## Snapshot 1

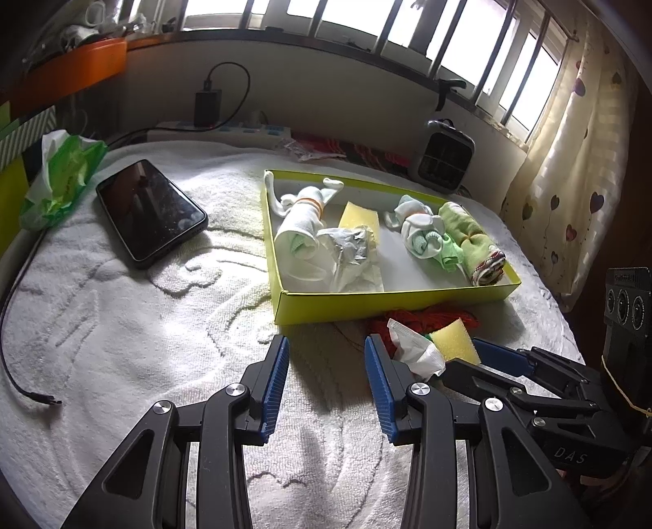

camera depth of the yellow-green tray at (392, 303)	16.8 centimeters
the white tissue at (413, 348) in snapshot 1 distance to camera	13.6 centimeters
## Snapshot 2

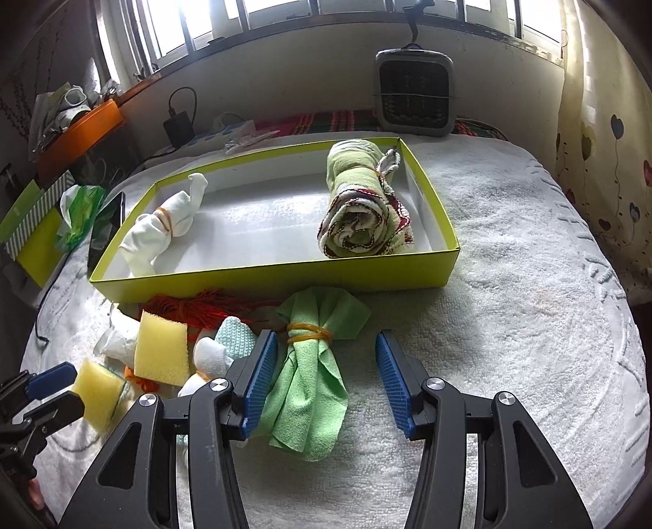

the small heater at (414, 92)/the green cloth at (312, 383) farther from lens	the small heater
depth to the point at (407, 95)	25.9 centimeters
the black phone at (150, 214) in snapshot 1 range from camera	17.8 centimeters
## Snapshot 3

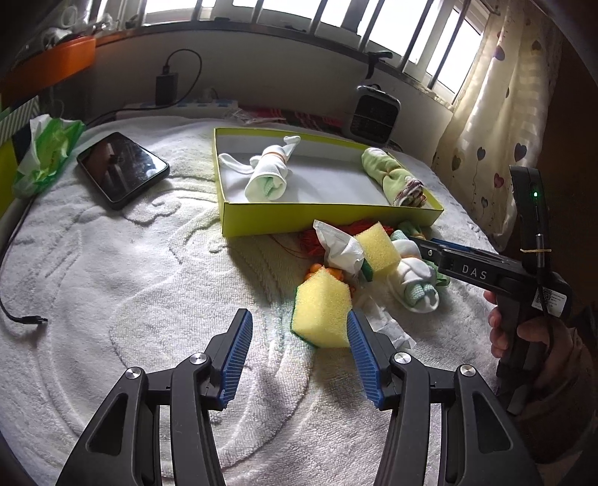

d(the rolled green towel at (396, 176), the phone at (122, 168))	32.9 centimeters
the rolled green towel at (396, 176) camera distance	26.7 centimeters
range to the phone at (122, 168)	18.3 centimeters
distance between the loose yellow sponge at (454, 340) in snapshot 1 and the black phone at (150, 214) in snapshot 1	26.0 centimeters
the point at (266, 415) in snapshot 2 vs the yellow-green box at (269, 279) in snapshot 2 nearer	the point at (266, 415) in snapshot 2
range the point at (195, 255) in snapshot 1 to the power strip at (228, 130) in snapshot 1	27.9 centimeters
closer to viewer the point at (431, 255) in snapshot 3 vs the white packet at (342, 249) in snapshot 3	the white packet at (342, 249) in snapshot 3
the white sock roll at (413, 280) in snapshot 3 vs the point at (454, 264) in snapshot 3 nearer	the point at (454, 264) in snapshot 3
